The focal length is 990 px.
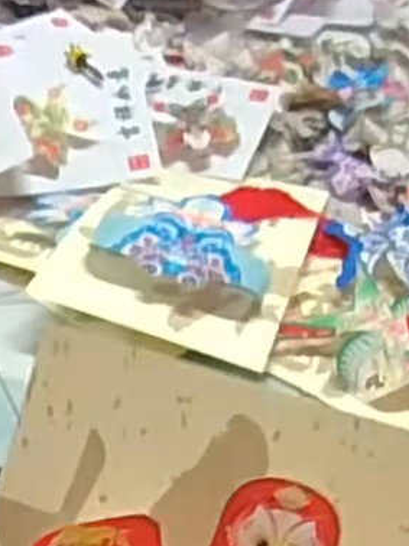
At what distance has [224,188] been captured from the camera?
0.90 meters

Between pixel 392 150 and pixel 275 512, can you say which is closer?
pixel 275 512

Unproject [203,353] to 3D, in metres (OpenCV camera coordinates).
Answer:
(-0.001, 0.056, 0.686)

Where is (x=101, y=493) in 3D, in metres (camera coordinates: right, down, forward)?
(-0.031, 0.066, 0.292)

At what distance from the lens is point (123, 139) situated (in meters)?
0.92

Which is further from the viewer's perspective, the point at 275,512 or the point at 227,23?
the point at 227,23

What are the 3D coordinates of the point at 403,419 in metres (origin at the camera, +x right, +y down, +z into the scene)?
(0.141, 0.104, 0.686)

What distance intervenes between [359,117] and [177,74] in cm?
20.0

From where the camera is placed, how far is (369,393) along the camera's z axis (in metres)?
0.69

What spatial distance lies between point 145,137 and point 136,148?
0.051ft

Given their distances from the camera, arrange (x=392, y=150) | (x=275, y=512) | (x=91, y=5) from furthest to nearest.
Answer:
(x=91, y=5) → (x=392, y=150) → (x=275, y=512)

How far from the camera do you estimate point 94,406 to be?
29.5cm

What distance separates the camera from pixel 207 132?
97.6cm

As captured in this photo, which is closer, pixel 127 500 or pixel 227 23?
pixel 127 500

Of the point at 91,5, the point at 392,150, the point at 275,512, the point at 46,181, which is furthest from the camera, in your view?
the point at 91,5

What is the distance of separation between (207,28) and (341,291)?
0.61 meters

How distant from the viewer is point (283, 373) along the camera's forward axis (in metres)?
0.71

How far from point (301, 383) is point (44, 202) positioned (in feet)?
0.95

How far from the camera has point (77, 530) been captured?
27.0 cm

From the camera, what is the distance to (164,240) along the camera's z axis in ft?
2.41

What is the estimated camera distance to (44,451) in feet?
0.97

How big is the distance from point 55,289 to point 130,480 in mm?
433
